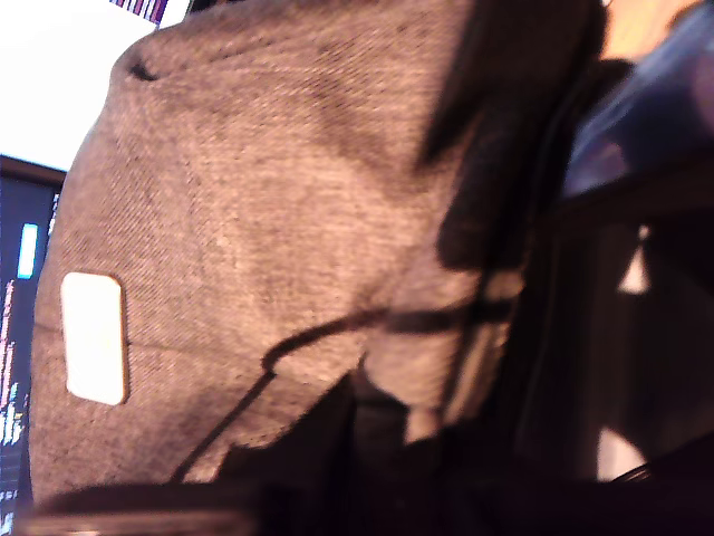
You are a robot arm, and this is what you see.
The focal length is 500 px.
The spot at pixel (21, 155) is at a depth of forty-six centimetres.
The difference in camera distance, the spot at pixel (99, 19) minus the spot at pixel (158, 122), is thirty centimetres.
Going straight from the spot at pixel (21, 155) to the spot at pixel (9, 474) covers twenty-eight centimetres.
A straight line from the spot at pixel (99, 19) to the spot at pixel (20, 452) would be thirty-eight centimetres long.
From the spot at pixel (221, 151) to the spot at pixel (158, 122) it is two centimetres.
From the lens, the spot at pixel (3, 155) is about forty-five centimetres away.
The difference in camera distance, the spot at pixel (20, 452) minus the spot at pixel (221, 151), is thirty-one centimetres.
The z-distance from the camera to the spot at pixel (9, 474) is forty-four centimetres.
